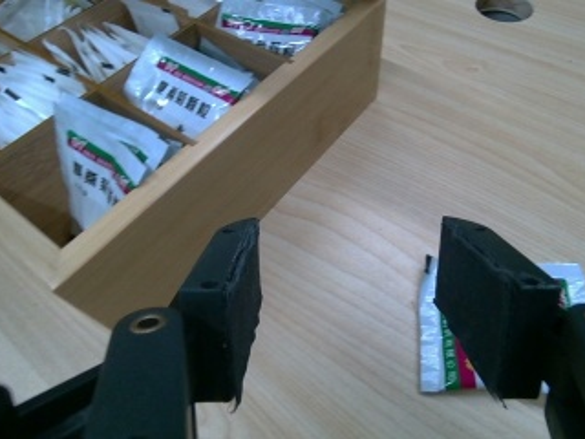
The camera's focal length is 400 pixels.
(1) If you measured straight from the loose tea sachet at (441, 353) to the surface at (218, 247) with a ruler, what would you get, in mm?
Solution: ~141 millimeters
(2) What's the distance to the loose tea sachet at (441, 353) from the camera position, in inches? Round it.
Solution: ~7 inches
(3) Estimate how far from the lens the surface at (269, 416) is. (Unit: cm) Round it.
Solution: ~18 centimeters
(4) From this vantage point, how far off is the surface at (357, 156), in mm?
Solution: ~263 millimeters
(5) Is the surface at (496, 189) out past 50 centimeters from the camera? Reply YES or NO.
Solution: NO
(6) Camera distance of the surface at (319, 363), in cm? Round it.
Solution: ~19 centimeters
